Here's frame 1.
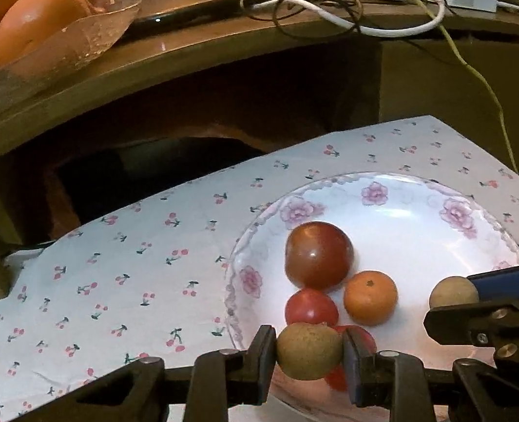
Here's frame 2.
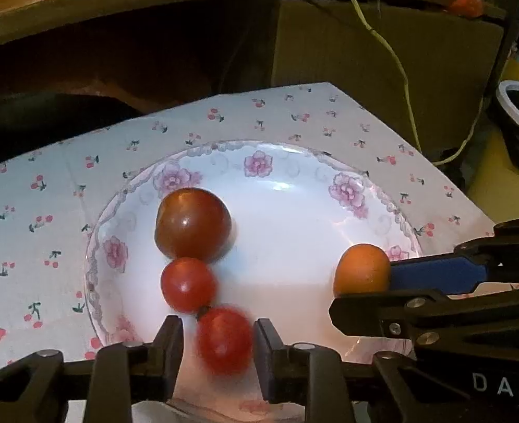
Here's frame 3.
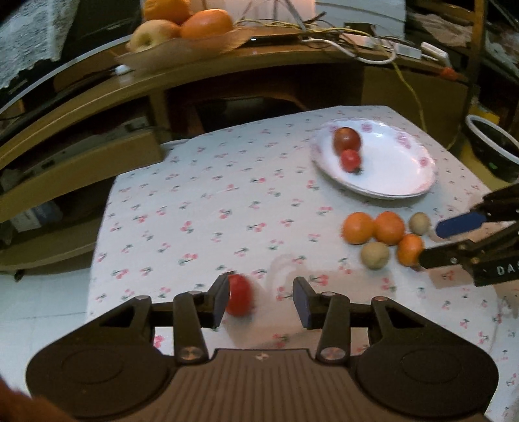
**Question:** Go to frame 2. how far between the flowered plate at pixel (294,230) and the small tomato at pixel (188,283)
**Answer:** 8.4 cm

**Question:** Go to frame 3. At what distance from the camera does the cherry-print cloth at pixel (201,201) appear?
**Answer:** 28.4 cm

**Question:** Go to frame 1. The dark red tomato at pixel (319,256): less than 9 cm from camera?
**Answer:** no

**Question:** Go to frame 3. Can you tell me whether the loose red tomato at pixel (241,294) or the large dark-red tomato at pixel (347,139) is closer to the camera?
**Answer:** the loose red tomato

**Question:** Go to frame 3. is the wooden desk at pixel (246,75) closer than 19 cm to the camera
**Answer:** no

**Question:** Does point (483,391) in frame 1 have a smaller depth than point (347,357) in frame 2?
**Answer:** yes

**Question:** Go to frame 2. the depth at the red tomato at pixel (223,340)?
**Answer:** 15.1 cm

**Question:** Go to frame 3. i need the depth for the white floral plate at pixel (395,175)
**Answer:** 28.7 cm

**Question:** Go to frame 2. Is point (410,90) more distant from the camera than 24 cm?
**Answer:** yes

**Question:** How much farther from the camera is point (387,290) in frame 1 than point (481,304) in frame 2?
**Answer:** 8.8 cm

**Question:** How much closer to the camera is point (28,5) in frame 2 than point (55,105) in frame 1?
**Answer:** 3.4 cm

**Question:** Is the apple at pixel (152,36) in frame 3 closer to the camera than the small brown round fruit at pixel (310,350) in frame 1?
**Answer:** no

